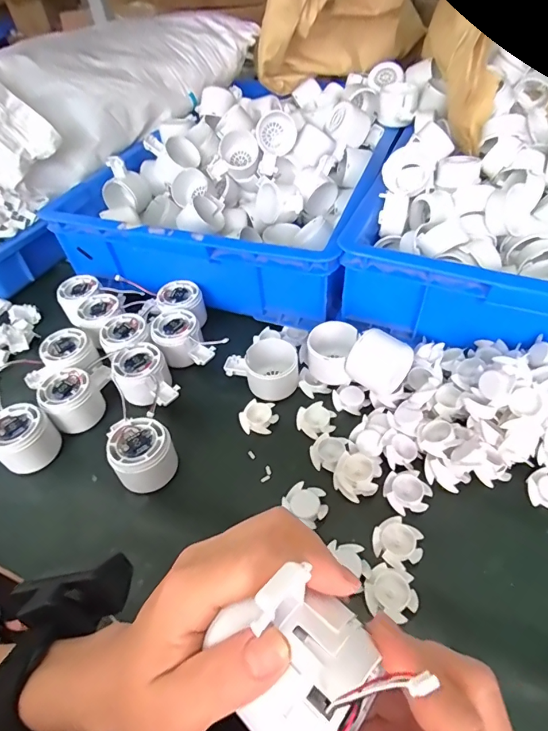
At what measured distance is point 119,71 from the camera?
685 millimetres

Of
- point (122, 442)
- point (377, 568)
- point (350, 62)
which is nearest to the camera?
point (377, 568)

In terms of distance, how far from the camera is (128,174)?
0.643 m

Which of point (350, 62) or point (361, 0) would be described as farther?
point (350, 62)

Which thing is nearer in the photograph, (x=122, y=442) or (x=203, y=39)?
(x=122, y=442)

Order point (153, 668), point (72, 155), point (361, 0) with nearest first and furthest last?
point (153, 668) → point (72, 155) → point (361, 0)

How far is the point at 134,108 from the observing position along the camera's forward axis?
0.699m

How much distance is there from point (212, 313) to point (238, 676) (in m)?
0.481

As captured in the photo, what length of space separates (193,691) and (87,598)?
122 millimetres

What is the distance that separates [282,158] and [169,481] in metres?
0.506

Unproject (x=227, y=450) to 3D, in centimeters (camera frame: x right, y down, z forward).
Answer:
(-4.9, 9.0, 45.3)

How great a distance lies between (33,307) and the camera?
616mm

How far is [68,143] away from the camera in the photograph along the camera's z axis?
0.650m

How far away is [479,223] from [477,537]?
1.101 ft

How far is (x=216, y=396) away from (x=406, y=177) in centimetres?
35.1

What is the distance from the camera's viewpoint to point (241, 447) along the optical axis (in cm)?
45.2

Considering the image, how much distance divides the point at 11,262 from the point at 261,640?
64.1 centimetres

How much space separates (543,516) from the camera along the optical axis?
377 mm

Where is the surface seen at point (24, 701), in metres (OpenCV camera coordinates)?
(-0.123, 0.166, 0.212)

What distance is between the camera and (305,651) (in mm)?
163

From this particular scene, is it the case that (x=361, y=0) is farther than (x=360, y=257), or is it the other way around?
(x=361, y=0)

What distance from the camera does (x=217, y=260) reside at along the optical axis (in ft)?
1.699

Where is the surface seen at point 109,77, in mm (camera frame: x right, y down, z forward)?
(-264, -461, 688)
